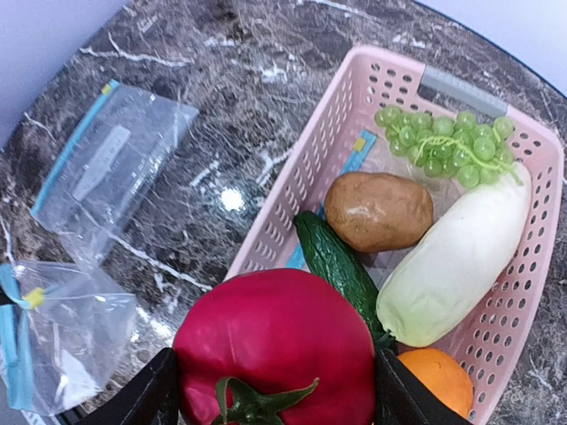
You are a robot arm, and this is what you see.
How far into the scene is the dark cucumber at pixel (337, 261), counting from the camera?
23.1 centimeters.
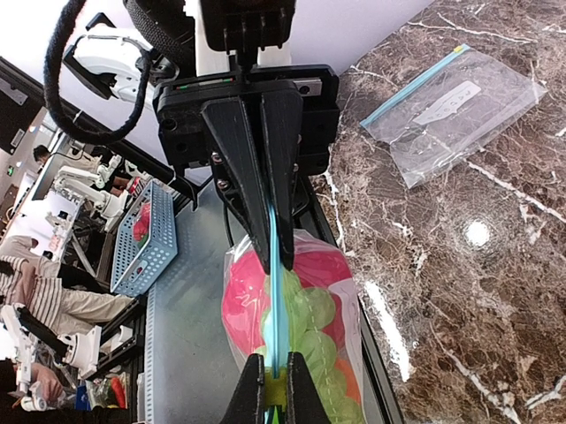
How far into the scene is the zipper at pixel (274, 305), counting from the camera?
10.5 centimeters.
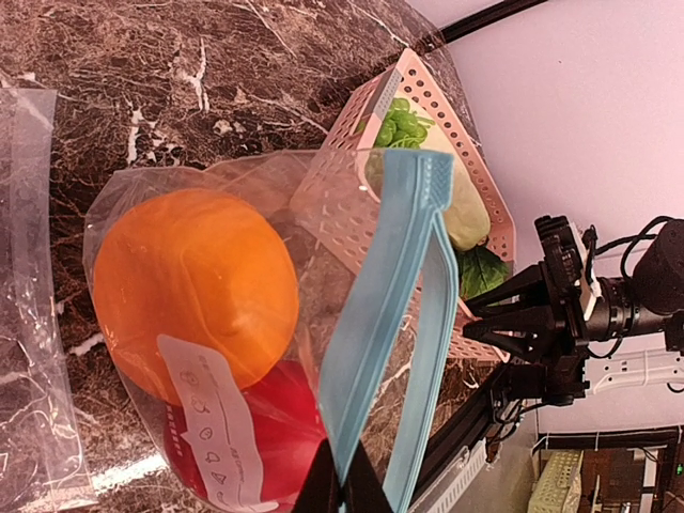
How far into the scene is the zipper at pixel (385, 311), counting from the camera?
7.7 centimeters.
